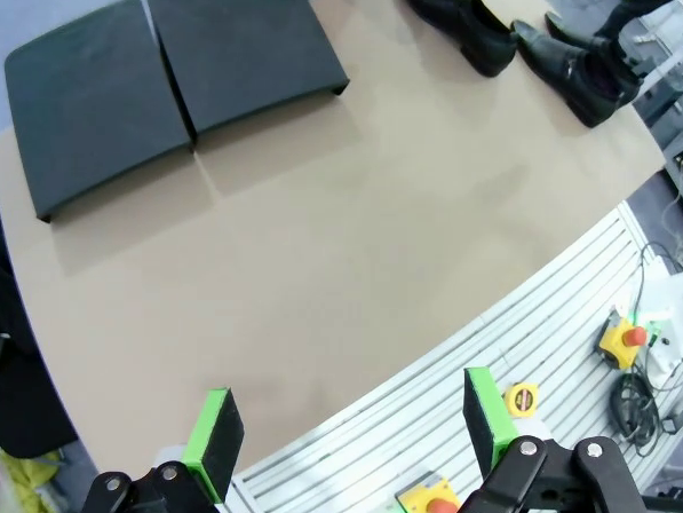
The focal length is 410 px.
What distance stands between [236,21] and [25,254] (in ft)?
1.368

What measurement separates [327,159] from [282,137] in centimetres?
7.0

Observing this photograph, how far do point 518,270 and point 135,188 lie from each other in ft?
1.778

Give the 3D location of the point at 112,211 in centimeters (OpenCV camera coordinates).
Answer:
(-29.5, -6.0, 48.0)

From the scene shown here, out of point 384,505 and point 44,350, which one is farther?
point 384,505

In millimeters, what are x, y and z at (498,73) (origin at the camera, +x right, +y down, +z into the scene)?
(275, -324, 653)

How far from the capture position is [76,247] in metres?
0.457

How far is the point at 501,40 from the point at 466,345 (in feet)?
1.694

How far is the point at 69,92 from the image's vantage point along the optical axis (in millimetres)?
413

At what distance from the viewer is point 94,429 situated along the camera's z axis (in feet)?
1.322

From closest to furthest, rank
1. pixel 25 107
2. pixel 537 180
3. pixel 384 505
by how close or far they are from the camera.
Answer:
pixel 25 107
pixel 384 505
pixel 537 180

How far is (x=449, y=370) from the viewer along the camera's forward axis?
25.75 inches

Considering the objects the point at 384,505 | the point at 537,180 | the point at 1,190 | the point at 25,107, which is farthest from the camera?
the point at 537,180

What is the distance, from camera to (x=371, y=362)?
49.2cm

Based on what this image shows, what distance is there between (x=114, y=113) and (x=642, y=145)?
982 millimetres

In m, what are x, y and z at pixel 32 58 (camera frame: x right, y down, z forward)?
(-0.406, -0.264, 0.395)

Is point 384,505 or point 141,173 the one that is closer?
point 141,173

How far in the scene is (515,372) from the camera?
67.3cm

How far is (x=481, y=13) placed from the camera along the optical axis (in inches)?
23.92

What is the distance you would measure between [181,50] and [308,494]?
648 millimetres

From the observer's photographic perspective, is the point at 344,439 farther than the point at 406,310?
Yes

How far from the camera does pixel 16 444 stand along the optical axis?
794 mm

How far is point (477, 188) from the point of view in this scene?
1.943 ft
